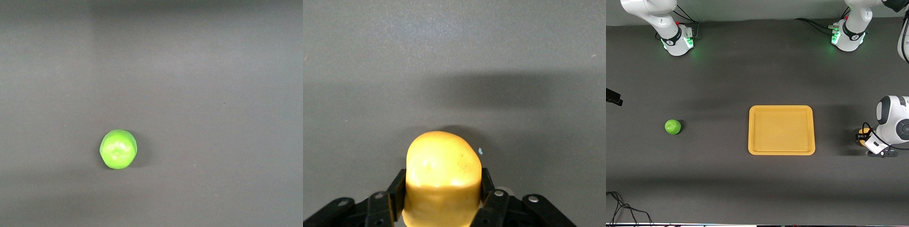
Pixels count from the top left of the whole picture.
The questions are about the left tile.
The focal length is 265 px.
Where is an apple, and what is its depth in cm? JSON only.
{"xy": [118, 150], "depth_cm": 50.5}
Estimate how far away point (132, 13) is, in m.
0.514
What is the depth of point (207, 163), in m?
0.577
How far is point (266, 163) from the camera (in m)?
0.576
